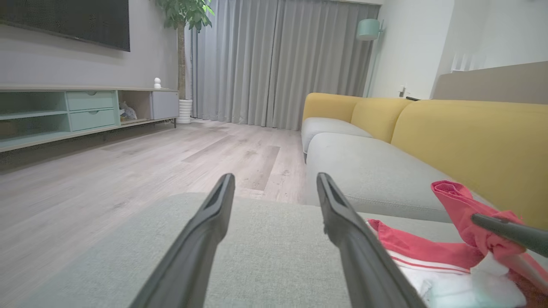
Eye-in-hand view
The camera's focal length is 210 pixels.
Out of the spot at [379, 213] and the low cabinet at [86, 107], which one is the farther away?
low cabinet at [86, 107]
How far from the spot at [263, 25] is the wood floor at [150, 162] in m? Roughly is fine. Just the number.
2.9
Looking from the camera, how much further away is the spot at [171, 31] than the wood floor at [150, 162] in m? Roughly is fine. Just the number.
1.4
